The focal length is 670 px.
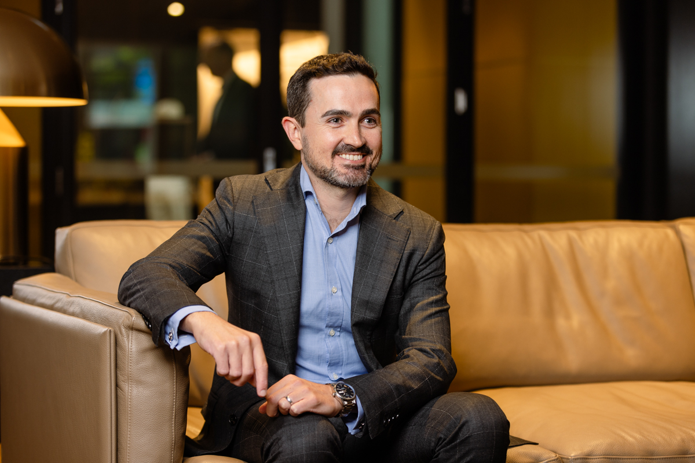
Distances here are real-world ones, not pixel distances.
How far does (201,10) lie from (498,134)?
2.07 m

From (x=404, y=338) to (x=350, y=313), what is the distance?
13 centimetres

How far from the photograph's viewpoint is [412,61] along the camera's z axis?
4.41m

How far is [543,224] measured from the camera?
235cm

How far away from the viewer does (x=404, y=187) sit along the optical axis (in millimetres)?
4414

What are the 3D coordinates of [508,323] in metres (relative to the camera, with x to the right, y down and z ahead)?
(0.49, 0.28, 2.06)

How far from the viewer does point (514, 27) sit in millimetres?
4531

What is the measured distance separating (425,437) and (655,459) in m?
0.67

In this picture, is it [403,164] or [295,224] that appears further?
[403,164]

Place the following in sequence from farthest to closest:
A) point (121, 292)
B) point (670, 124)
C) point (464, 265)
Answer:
point (670, 124) → point (464, 265) → point (121, 292)

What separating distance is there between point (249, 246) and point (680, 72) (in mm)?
3429

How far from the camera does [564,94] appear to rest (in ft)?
15.3

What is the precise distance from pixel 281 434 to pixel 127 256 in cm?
87

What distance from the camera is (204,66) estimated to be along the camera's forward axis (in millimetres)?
4035

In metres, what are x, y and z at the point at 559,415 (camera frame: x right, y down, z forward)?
(0.55, 0.48, 1.75)

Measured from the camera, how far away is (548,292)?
2.14 metres

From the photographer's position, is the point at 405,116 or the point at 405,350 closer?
the point at 405,350

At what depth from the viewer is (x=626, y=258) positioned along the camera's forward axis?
2213 mm

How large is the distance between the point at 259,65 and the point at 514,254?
2.40m

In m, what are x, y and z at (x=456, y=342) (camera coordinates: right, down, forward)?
(0.32, 0.33, 2.00)

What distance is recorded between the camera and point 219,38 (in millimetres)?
4035

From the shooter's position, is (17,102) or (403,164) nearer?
(17,102)

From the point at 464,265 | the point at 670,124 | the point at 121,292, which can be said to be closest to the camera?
the point at 121,292
